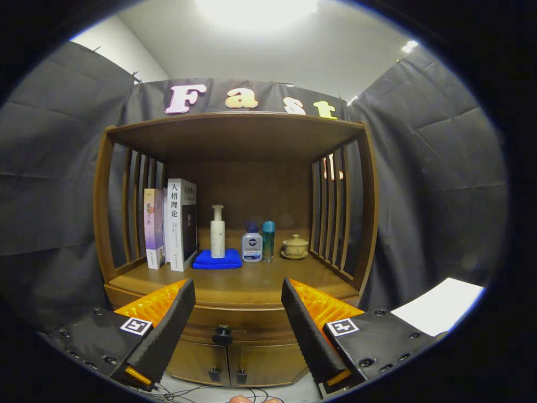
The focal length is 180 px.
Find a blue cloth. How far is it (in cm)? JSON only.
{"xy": [205, 262], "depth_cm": 46.2}
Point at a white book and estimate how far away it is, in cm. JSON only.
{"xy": [180, 188], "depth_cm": 42.2}
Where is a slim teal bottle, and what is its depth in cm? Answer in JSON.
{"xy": [267, 228], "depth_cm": 52.6}
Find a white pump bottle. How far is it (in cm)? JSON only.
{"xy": [217, 224], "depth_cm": 52.4}
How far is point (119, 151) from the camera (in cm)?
83.5
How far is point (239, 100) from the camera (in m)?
1.146
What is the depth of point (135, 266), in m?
0.408
